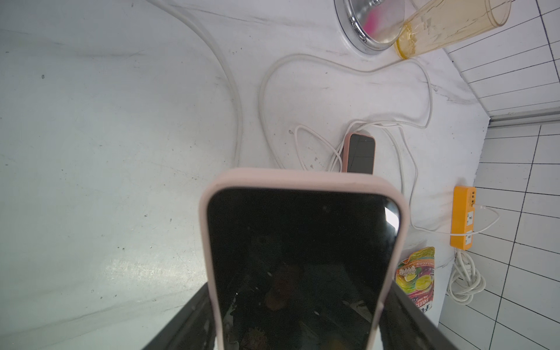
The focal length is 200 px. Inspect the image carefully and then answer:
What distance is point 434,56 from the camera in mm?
429

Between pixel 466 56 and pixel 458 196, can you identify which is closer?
pixel 466 56

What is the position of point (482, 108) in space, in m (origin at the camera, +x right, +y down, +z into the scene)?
(0.555, -0.180, 0.558)

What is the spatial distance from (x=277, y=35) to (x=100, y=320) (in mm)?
367

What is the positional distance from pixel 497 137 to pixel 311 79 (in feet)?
2.213

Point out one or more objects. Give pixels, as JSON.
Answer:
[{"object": "phone", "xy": [303, 242]}]

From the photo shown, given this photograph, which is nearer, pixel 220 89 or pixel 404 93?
pixel 220 89

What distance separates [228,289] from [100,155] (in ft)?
0.668

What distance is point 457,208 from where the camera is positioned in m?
0.512

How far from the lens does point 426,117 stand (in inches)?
17.16

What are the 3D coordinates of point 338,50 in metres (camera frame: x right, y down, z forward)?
(0.080, -0.185, 0.310)

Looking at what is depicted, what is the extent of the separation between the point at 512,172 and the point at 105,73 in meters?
0.886

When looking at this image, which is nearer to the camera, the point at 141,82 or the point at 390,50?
the point at 141,82

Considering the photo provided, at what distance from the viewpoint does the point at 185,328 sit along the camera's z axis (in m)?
0.066

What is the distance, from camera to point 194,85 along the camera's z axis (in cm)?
22.2

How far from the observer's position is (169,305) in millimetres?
230

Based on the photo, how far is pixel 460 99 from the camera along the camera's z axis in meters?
0.498

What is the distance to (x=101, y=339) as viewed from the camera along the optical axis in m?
0.203
